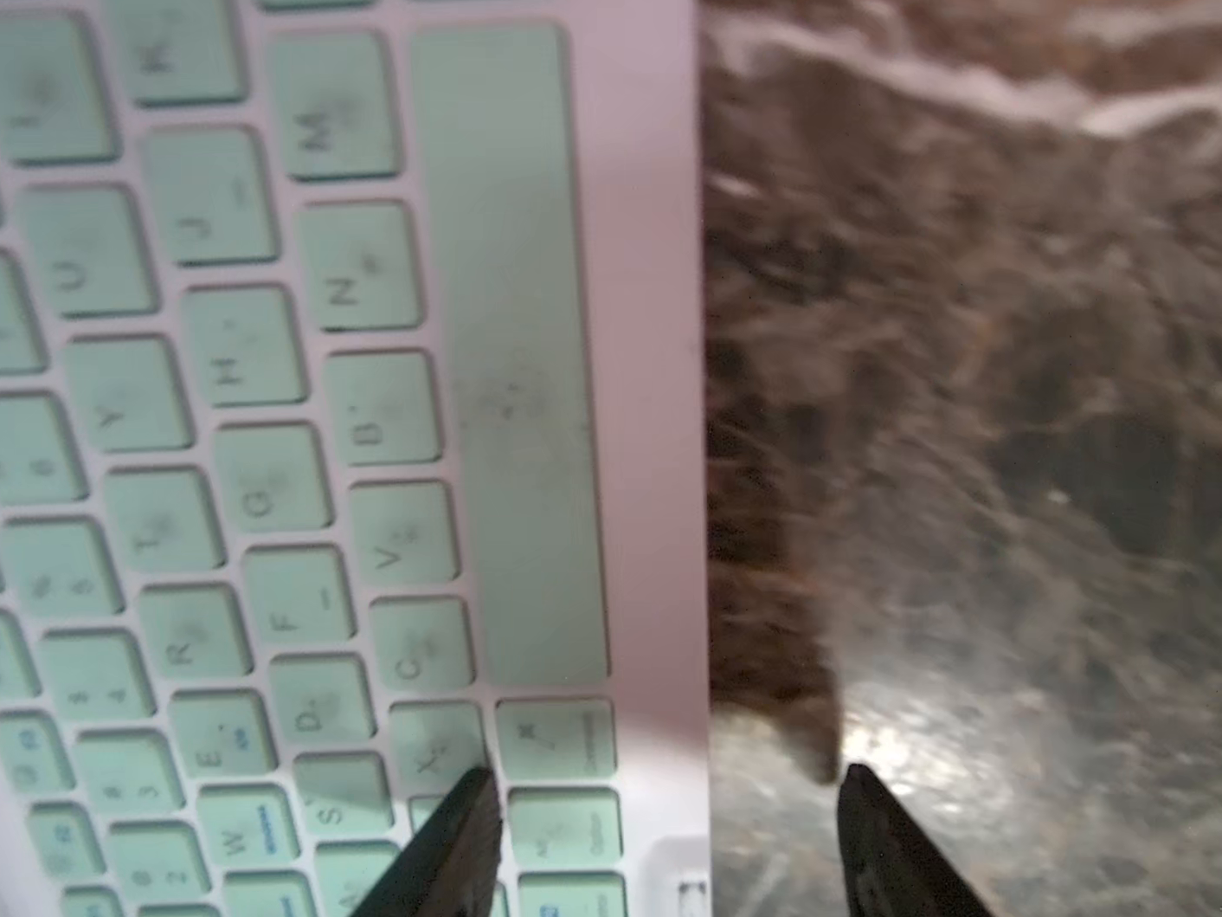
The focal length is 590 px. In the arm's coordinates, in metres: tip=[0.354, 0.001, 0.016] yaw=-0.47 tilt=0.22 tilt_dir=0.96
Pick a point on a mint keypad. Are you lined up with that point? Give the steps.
Mint keypad: at (209, 367)
Where the gripper would land: (667, 783)
Gap right in the image ≈ -0.060 m
Gap up in the image ≈ 0.066 m
Image right, in the arm's axes = (cos(yaw), sin(yaw)) = (cos(-0.47), sin(-0.47)) = (0.892, -0.453)
Image up, in the arm's axes = (-sin(yaw), cos(yaw)) = (0.453, 0.892)
Move = gap right · image right + gap up · image up = -0.060 · (0.892, -0.453) + 0.066 · (0.453, 0.892) = (-0.024, 0.086) m
New position = tip + move = (0.354, 0.001) + (-0.024, 0.086) = (0.330, 0.087) m
Distance to move = √((-0.024)² + 0.086²) = 0.089 m
Lined up (within 0.02 m)? 0.089 ≥ 0.02, so no
